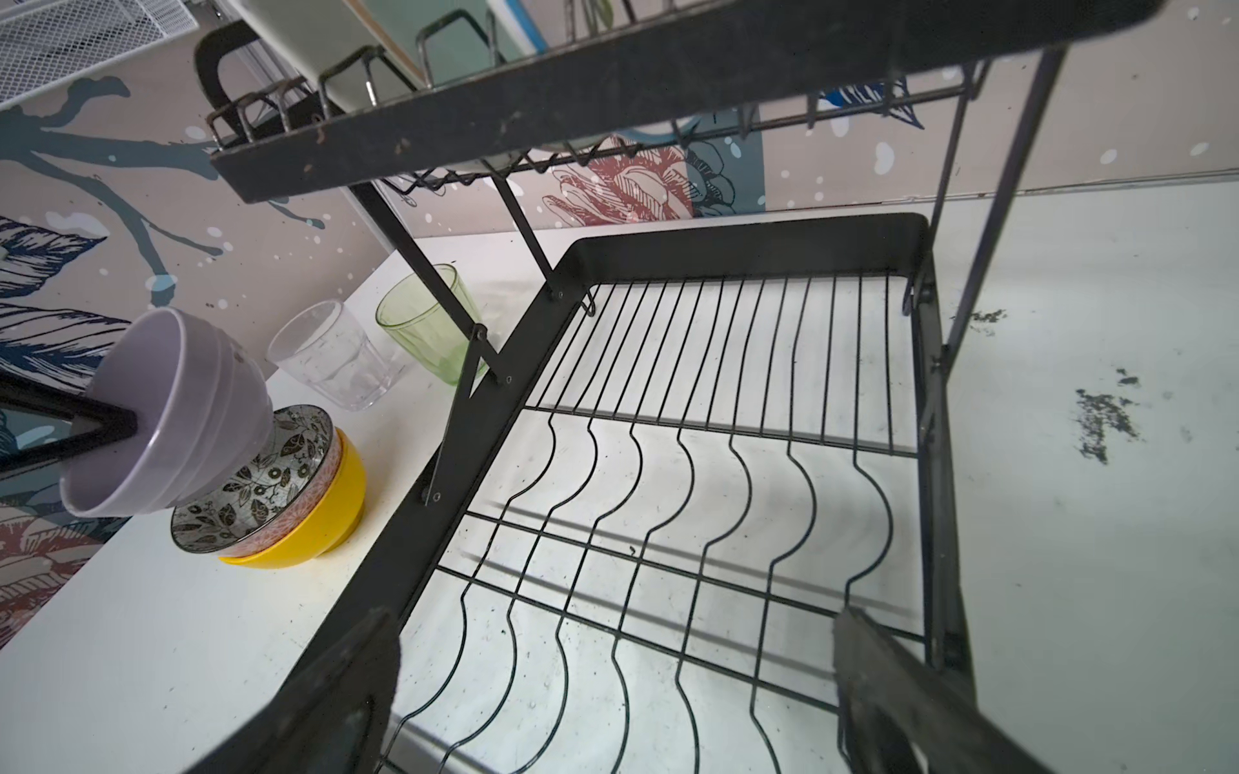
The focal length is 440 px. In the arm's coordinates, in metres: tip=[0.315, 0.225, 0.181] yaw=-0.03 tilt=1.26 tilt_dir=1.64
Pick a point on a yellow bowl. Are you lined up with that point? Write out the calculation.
Yellow bowl: at (329, 522)
Spot straight below the gripper: (720, 739)
Offset right in the picture ≈ -0.269 m
Offset up in the picture ≈ 0.133 m
Picture right, in the arm's axes = (cos(yaw), sin(yaw)) = (cos(-0.03), sin(-0.03)) = (1.000, -0.030)
Picture up, in the arm's axes = (-sin(yaw), cos(yaw)) = (0.030, 1.000)
Move = offset right × picture right + offset up × picture up = -0.269 × (1.000, -0.030) + 0.133 × (0.030, 1.000) = (-0.265, 0.141) m
Target = tip + move = (0.315, 0.225) + (-0.265, 0.141) = (0.050, 0.366) m
Distance to move = √((-0.265)² + 0.141²) = 0.300 m
Lined up (within 0.02 m)? 0.300 ≥ 0.02, so no
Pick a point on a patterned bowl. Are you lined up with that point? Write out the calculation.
Patterned bowl: at (239, 520)
Spot straight below the gripper: (720, 739)
Offset right in the picture ≈ -0.348 m
Offset up in the picture ≈ 0.141 m
Picture right, in the arm's axes = (cos(yaw), sin(yaw)) = (cos(-0.03), sin(-0.03)) = (1.000, -0.030)
Picture up, in the arm's axes = (-sin(yaw), cos(yaw)) = (0.030, 1.000)
Move = offset right × picture right + offset up × picture up = -0.348 × (1.000, -0.030) + 0.141 × (0.030, 1.000) = (-0.344, 0.151) m
Target = tip + move = (0.315, 0.225) + (-0.344, 0.151) = (-0.029, 0.376) m
Distance to move = √((-0.344)² + 0.151²) = 0.376 m
Lined up (within 0.02 m)? 0.376 ≥ 0.02, so no
